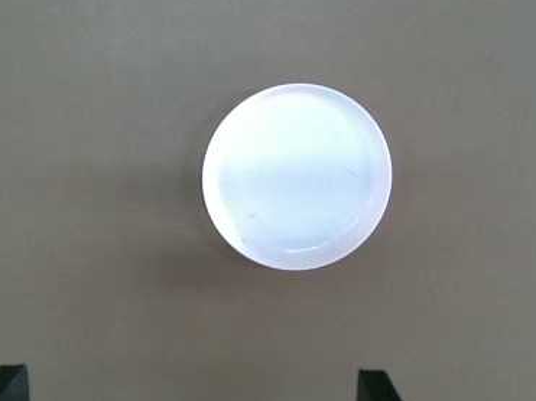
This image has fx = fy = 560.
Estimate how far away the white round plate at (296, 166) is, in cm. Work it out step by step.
True size ~ 18.3 cm
Edge pixels: (202, 176), (390, 176)
Size in pixels = 390 - 202 = 188 px
Distance = focal length * true size / size in pixels = 560 * 18.3 / 188 = 54.5 cm
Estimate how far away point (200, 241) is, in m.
0.571
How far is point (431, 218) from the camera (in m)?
0.573
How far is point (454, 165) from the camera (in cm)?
56.4
